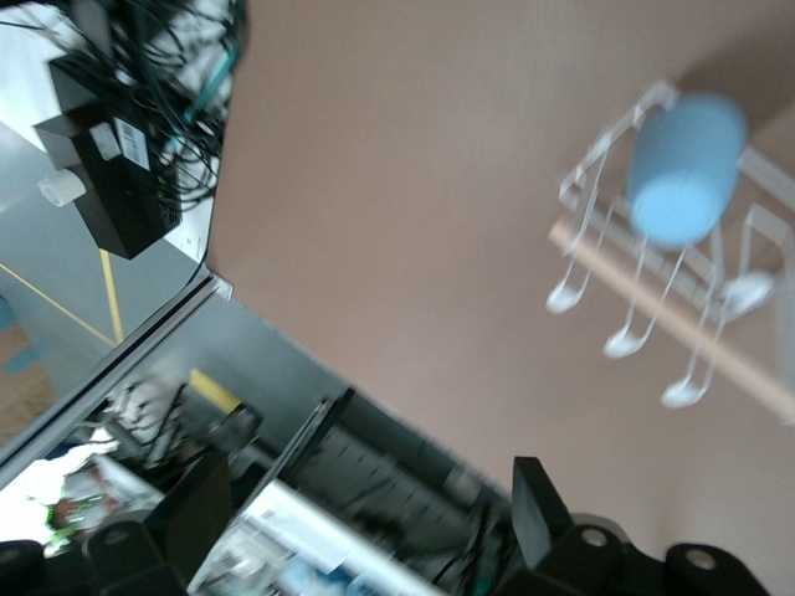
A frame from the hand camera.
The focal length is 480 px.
What is the distance that the fingertips are from the bare looped prongs at 621,343? A rough figure will do. Reply in plain English. -> Distance from the fingertips to the bare looped prongs at 621,343: 321 mm.
lateral delta fingertips to the cup at 683,169
A rough figure will do. Answer in a sentence. -> The horizontal offset in the image from the tool tip to the cup at 683,169 is 191 mm right.
How far away from the viewer does the cup at 683,169 sit? A rough figure will do. Answer in a sentence. -> The photo places the cup at 683,169 at a depth of 305 mm.
Determine, in the wrist camera frame, whether the TCP must shift up or down to point straight at the cup at 683,169. Answer in a sentence. -> Going by the hand-eye camera, the hand must shift toward the cup at 683,169 up.
